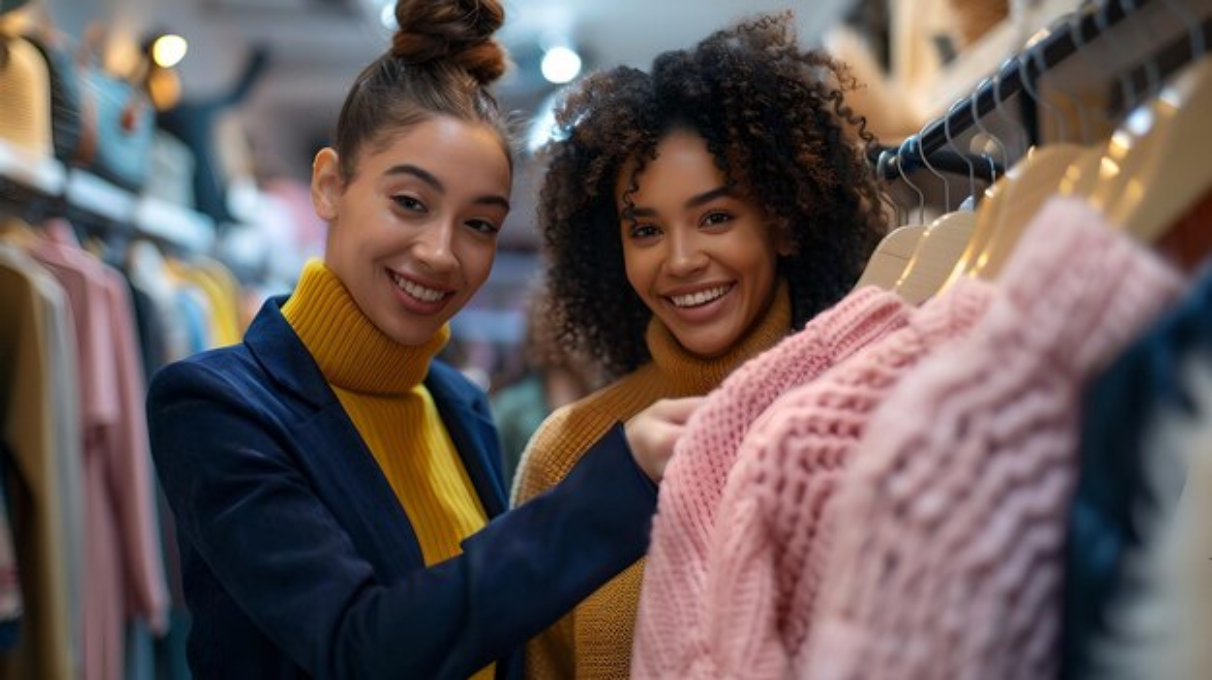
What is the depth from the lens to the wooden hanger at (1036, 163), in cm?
71.6
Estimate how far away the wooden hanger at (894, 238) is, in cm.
95.4
